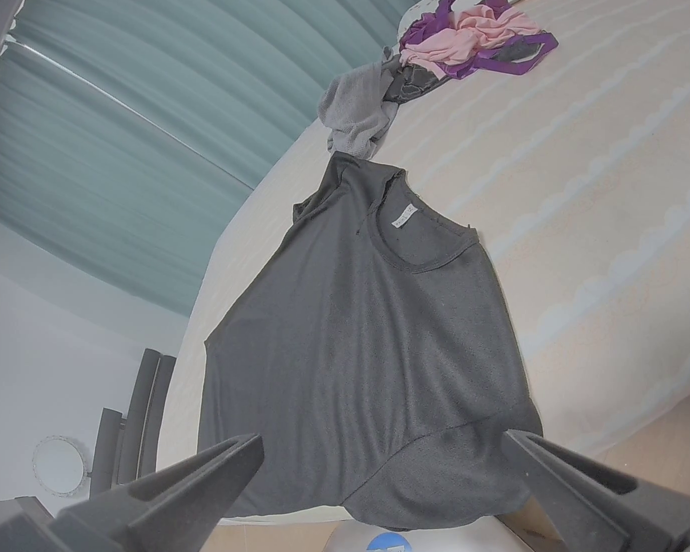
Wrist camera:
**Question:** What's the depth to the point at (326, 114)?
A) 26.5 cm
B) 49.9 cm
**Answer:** B

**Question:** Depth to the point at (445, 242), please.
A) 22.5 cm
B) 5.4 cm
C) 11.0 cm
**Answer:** A

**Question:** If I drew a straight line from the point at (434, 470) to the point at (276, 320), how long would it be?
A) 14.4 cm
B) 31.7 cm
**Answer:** B

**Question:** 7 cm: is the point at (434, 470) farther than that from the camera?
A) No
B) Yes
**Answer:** B

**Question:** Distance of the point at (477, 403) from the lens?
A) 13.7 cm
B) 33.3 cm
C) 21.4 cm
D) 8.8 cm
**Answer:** A

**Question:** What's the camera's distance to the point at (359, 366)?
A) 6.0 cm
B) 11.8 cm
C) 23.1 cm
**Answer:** C

